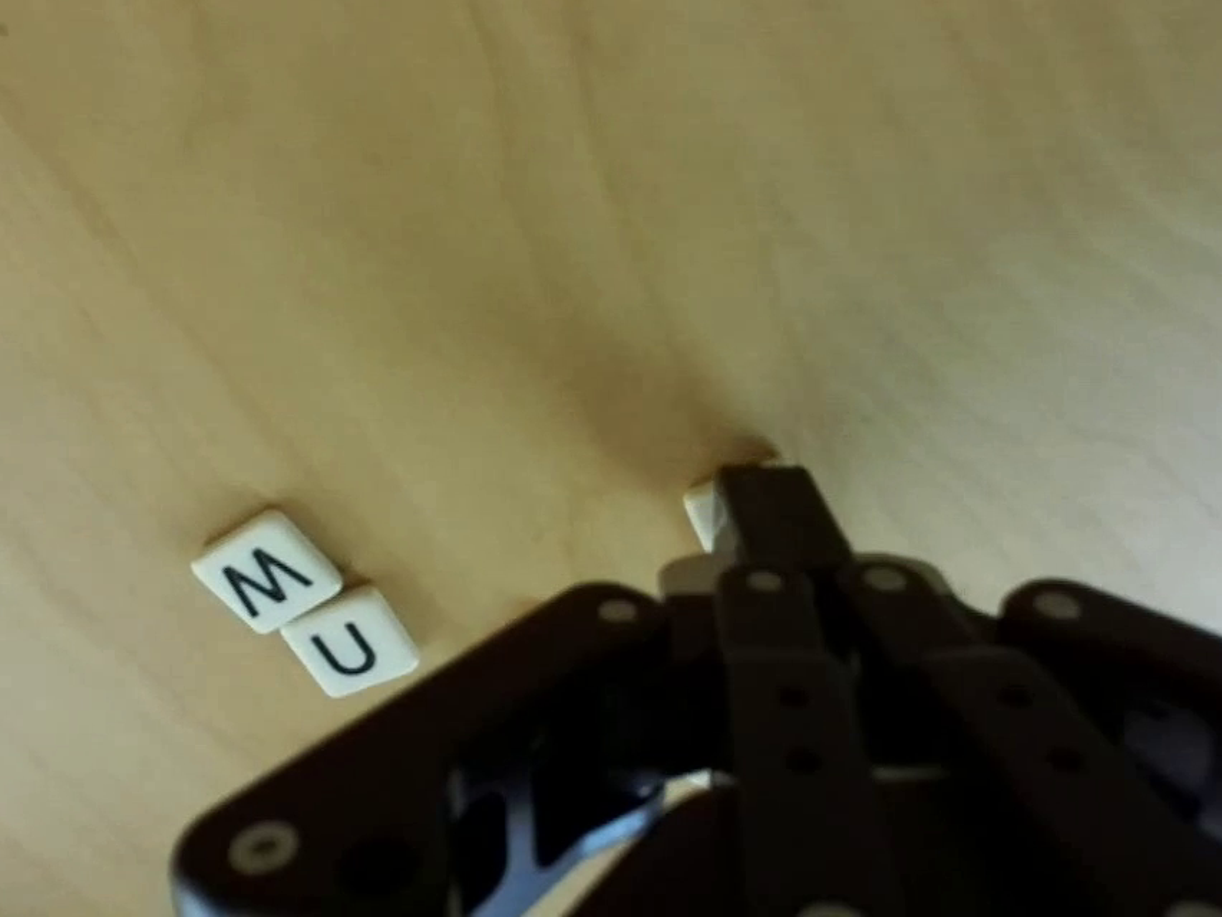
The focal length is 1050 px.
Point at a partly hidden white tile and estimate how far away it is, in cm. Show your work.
Position in the image: (264, 570)
Opposite edges: (234, 532), (300, 614)
Span in pixels = √((300 - 234)² + (614 - 532)²) = 105 px
True span ≈ 1.9 cm
Depth = focal length × true span / span in pixels = 1050 × 1.9 / 105 = 19.0 cm
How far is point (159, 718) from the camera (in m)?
0.20
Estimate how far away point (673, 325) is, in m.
0.16
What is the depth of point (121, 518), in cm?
17.7
